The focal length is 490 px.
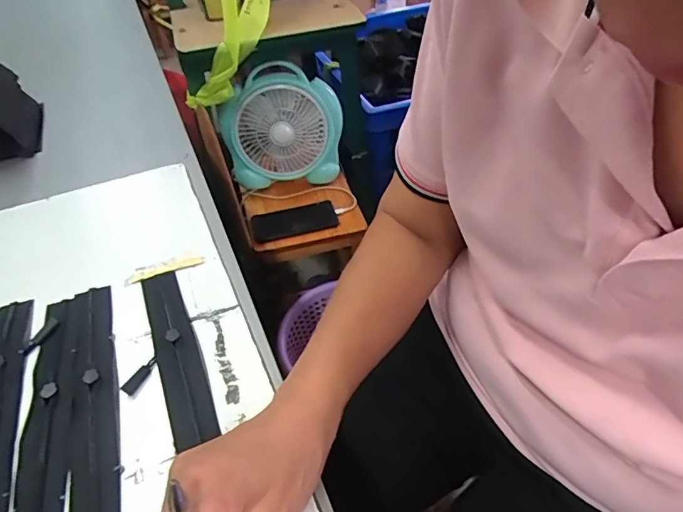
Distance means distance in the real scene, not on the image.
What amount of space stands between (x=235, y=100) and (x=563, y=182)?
0.811 metres

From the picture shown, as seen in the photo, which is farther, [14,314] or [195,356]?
[14,314]

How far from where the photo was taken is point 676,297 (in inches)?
9.03

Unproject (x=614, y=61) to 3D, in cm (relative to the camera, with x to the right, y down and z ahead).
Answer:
(10.9, -7.8, 19.7)

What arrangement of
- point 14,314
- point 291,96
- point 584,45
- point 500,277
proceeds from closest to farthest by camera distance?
1. point 584,45
2. point 500,277
3. point 14,314
4. point 291,96

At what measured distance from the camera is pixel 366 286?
1.230ft

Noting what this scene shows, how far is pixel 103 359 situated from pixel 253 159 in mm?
683

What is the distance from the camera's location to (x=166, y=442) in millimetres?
333

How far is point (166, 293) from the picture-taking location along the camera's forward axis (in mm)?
423

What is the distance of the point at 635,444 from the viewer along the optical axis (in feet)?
0.954

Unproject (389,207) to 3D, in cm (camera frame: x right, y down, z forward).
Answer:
(4.1, -4.1, 42.0)

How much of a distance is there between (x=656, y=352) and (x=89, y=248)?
563 mm

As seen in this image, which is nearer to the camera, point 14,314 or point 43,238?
point 14,314

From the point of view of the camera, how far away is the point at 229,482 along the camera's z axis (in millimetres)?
246

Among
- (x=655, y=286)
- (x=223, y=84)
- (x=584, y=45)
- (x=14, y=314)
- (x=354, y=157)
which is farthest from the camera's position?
(x=354, y=157)

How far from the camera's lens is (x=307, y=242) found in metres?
0.946

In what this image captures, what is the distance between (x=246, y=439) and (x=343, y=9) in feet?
2.933

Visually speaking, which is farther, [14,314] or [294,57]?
[294,57]

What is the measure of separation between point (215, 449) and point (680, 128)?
266 mm

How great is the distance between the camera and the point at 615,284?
0.256 meters

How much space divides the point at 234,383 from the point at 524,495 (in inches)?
9.46

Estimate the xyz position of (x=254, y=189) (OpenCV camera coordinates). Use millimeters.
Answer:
(-185, -142, 1046)

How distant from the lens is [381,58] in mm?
1446
